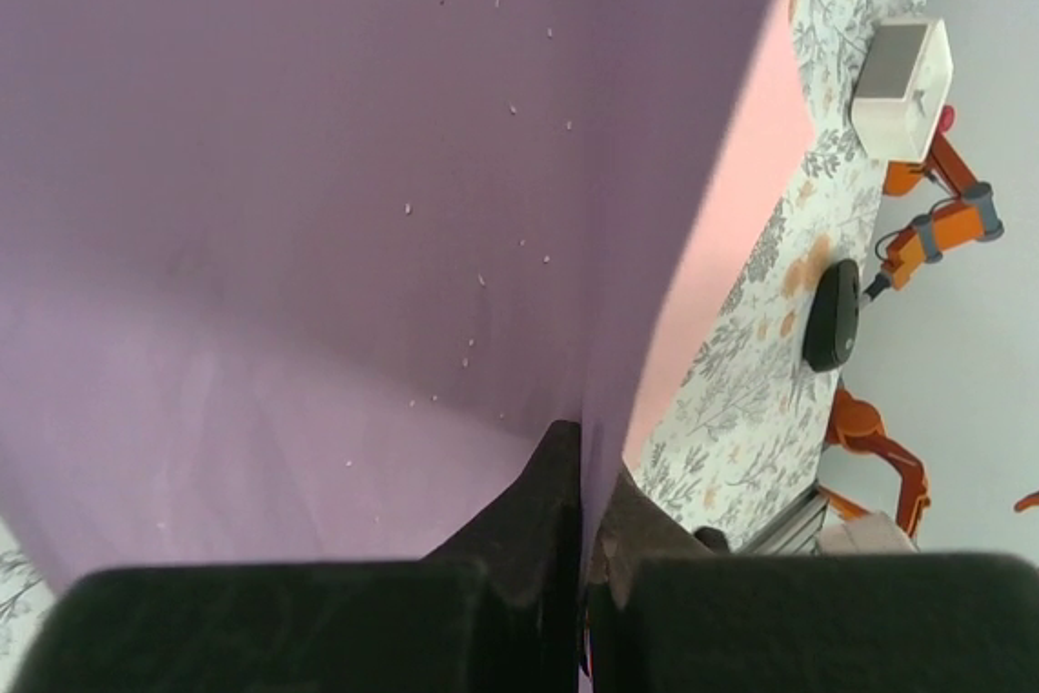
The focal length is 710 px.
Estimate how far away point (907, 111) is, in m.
0.509
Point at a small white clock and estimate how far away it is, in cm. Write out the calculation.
Position in the image: (907, 71)
Opposite edges: (879, 157), (925, 19)
Size in the image = sqrt((925 - 879)^2 + (157 - 19)^2) = 145 px
True size: about 10.2 cm
Depth = focal length * true size / size in the image = 710 * 10.2 / 145 = 49.9 cm
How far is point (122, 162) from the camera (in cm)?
19.0
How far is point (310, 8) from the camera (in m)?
0.213
